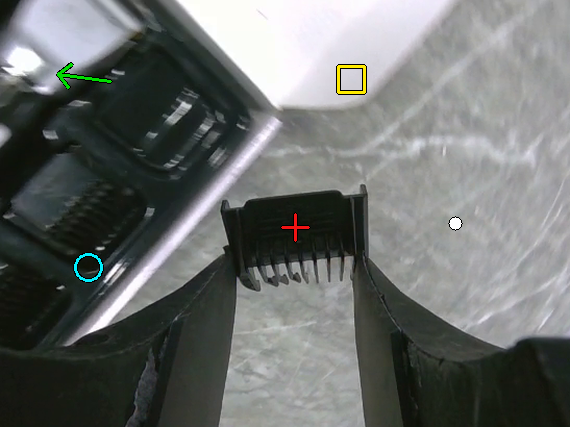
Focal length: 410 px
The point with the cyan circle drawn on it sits 216 millimeters from the camera.
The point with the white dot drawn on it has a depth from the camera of 372 millimeters.
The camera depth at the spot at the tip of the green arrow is 191 millimeters.
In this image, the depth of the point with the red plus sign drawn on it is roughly 145 millimeters.
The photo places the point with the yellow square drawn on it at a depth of 219 millimeters.
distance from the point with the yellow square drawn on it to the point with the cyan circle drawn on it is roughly 170 millimeters
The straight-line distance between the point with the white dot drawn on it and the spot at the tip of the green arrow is 327 millimeters.
